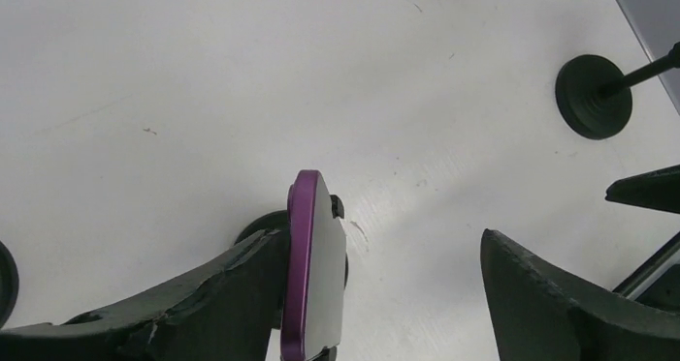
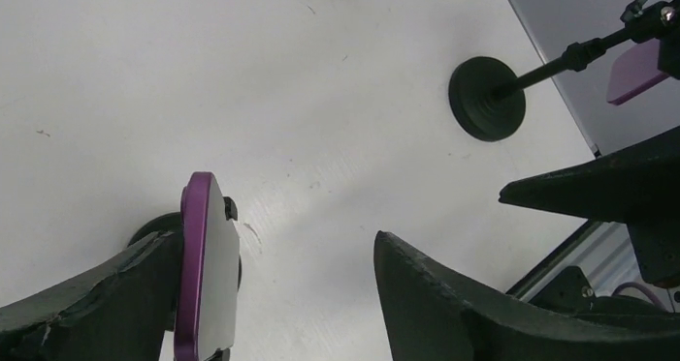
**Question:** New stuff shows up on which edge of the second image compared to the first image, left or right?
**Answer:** right

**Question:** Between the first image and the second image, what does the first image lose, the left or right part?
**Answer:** right

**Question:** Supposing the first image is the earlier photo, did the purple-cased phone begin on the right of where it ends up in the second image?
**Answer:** yes

